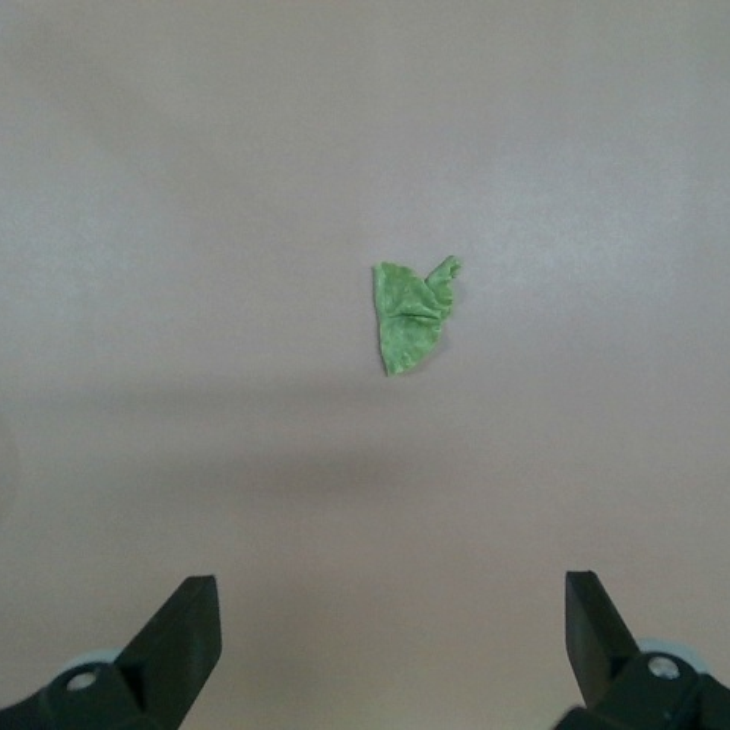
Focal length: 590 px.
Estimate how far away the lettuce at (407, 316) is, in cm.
61.5
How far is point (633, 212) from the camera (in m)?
0.598
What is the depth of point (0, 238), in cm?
61.8
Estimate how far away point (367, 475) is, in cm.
63.9
